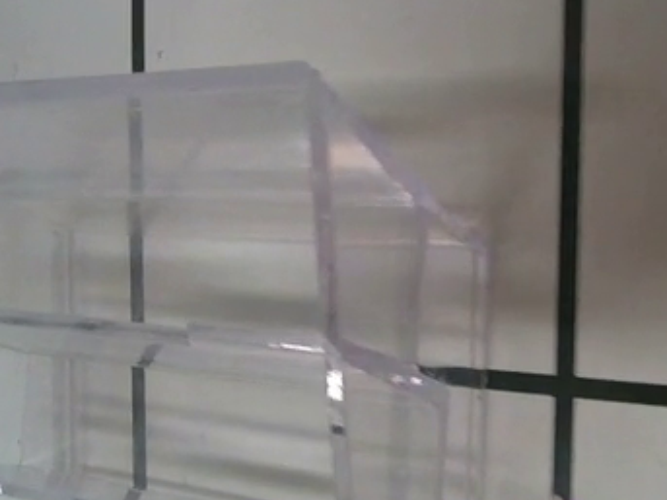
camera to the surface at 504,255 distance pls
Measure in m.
0.144 m

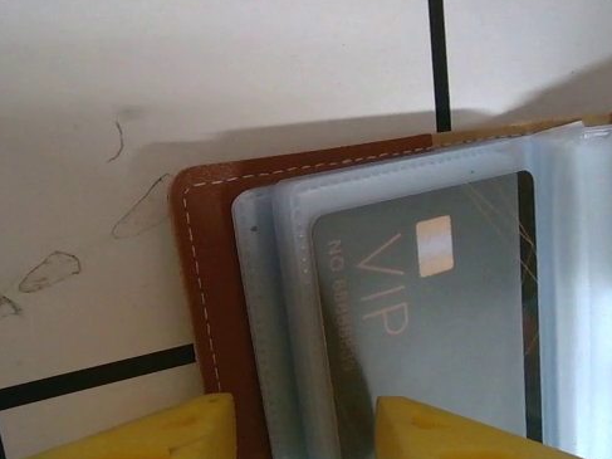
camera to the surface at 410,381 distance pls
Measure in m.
0.097 m

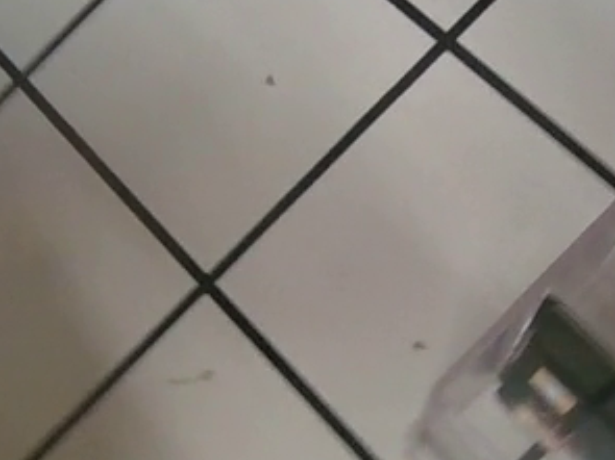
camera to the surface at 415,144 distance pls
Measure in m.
0.237 m

